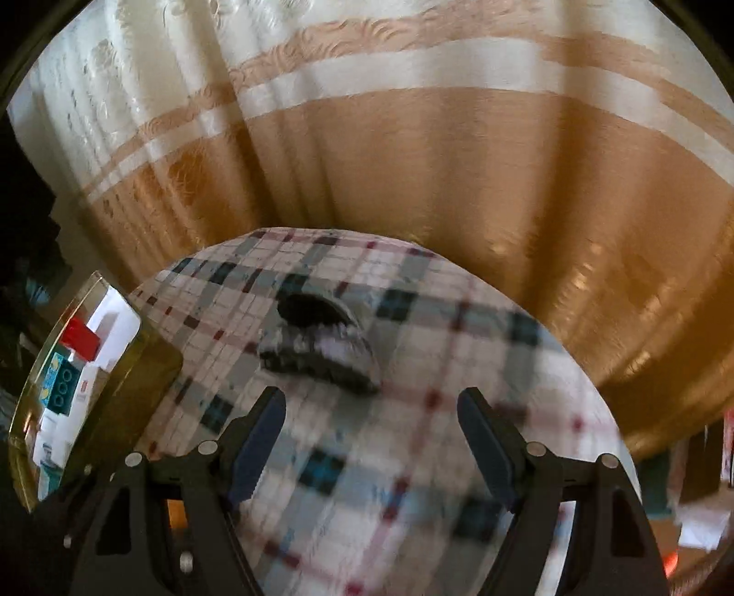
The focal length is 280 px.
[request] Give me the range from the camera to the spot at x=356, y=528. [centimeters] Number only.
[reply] 10.5
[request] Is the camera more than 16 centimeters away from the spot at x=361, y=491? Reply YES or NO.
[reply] NO
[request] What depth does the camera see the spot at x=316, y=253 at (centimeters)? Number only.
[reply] 21.8
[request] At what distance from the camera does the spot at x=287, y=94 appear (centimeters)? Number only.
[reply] 18.1
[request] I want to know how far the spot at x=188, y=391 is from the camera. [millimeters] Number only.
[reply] 168
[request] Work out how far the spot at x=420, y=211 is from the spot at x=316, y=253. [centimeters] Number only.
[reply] 9.4
